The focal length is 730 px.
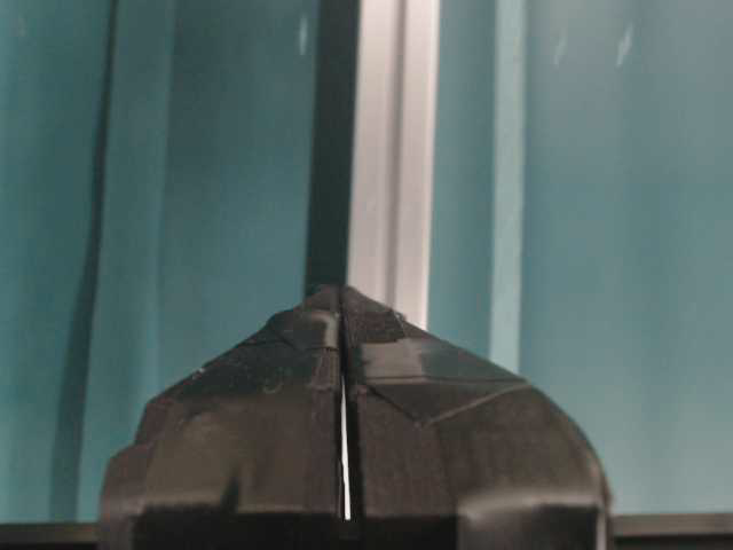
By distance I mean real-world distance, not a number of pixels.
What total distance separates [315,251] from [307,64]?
84mm

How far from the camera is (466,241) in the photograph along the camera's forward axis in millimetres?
320

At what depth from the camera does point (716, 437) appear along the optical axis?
0.302 m

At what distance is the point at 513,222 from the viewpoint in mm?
319

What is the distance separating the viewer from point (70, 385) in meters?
0.318

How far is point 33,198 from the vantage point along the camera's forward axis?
12.64 inches

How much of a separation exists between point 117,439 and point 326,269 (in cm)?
11.6

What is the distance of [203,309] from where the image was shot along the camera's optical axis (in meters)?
0.319

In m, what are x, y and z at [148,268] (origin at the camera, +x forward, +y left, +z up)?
(0.320, 0.090, 0.001)

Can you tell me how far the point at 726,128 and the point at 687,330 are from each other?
89 millimetres

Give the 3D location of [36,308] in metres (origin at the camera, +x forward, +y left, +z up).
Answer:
(0.318, 0.139, -0.017)

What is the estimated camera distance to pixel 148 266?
32.0 cm

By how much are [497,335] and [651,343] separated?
0.210 ft

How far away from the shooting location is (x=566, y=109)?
31.8 centimetres

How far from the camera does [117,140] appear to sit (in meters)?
0.325

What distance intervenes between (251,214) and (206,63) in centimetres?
7.2

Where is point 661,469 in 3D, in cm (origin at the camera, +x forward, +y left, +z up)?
(30.5, -12.9, -8.4)

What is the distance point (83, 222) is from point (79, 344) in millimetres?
54
